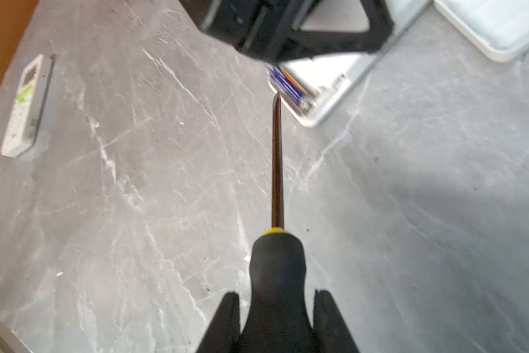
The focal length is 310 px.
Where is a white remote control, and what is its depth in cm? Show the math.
Pixel: (23, 123)
Edges: (14, 157), (42, 55)
Size in the image = √((42 - 14)² + (157 - 55)²) = 106 px
Physical size ≈ 14.5 cm
Distance from the camera = focal length · physical size / size in the image = 310 · 14.5 / 106 = 42.4 cm
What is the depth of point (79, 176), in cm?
31.9
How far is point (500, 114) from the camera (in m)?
0.141
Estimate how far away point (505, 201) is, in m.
0.130
